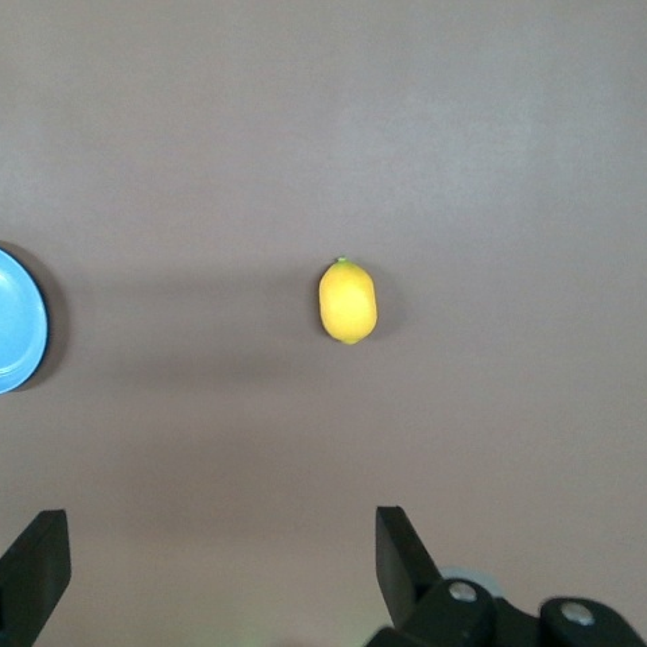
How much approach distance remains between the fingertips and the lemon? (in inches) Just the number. 14.7
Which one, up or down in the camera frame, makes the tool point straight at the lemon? up
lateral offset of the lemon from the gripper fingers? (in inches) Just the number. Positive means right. +4.2
